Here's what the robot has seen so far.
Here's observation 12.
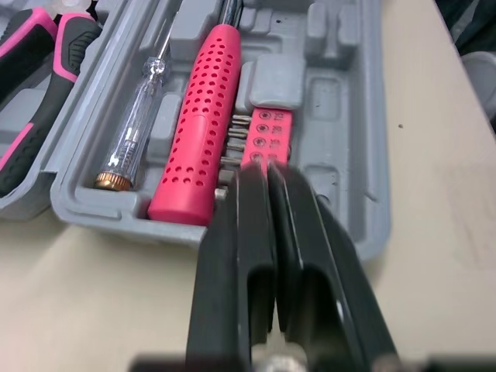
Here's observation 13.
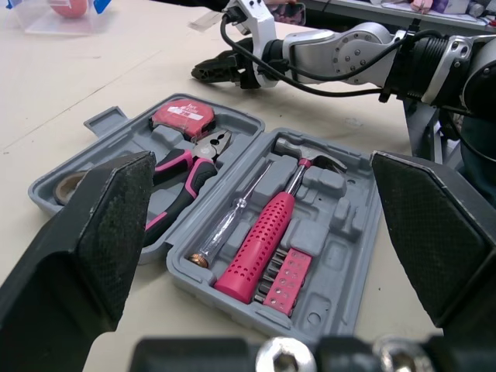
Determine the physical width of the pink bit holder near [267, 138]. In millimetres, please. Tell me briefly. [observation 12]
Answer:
Probably around 17 millimeters.
